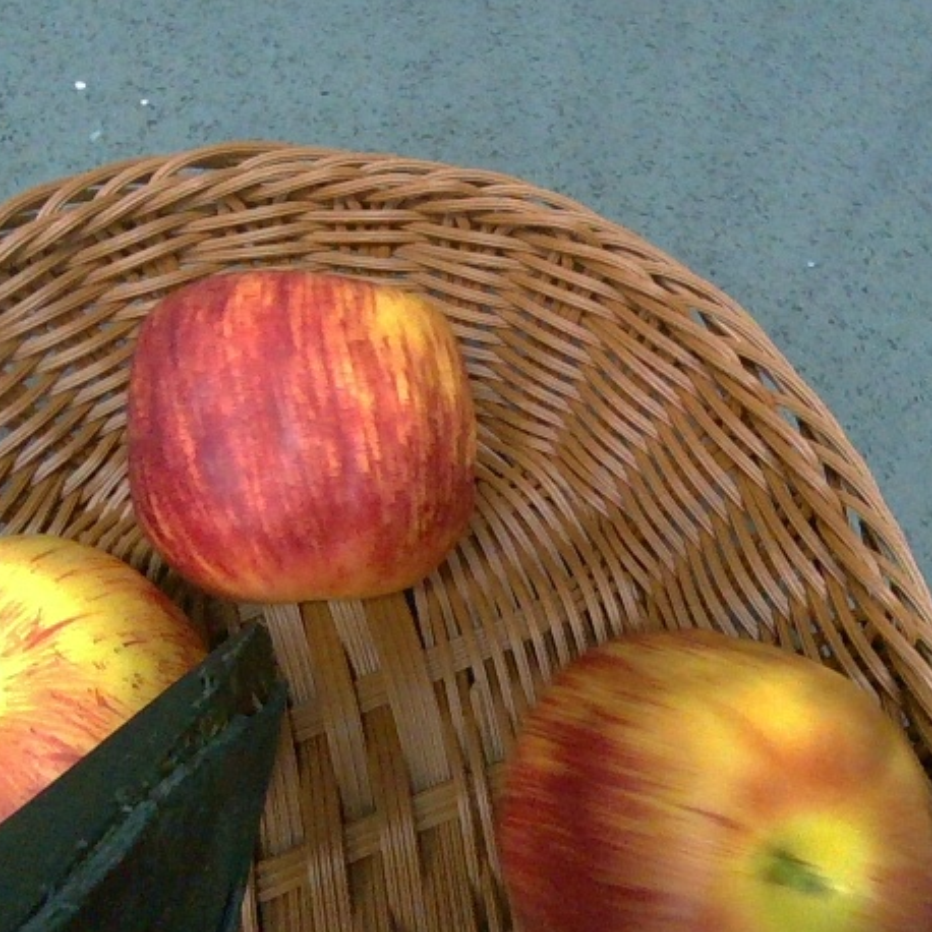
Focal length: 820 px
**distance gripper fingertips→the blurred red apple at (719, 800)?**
37 millimeters.

